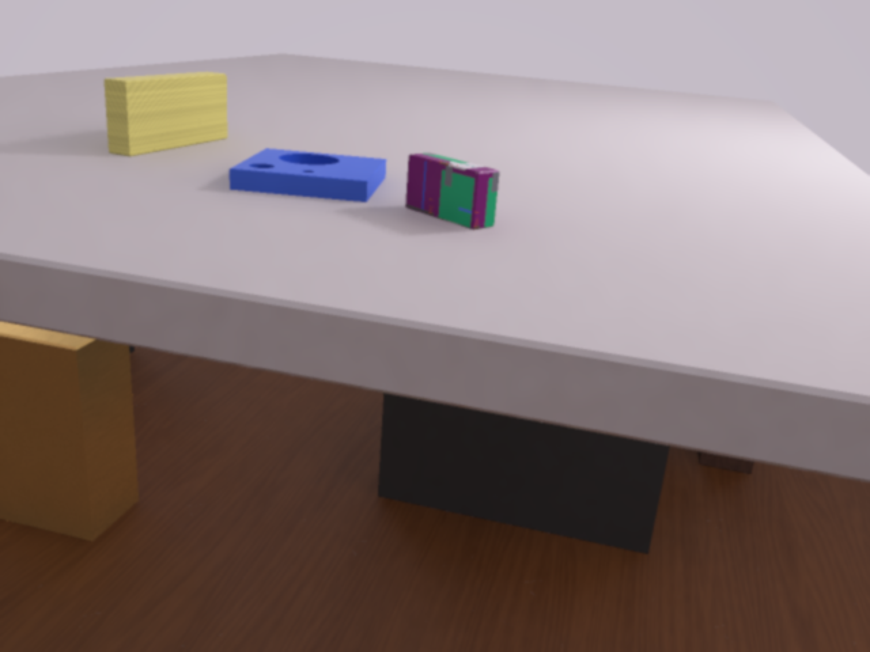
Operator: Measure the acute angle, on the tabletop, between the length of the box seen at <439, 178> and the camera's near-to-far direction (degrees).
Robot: 45
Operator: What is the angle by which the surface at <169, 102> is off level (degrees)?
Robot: 90
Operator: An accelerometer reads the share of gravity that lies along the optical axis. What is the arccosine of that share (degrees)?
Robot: 69
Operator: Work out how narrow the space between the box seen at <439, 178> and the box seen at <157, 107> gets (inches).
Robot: 7.7
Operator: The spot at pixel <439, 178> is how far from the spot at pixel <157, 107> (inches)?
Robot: 8.8
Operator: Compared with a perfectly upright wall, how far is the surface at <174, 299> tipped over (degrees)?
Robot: 0
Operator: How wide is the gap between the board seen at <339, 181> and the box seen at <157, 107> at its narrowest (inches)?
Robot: 3.1
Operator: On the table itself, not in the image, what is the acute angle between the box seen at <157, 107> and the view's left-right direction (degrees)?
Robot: 68
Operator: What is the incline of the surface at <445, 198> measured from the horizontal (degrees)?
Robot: 90
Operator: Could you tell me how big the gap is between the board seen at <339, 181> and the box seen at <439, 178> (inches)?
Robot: 0.9
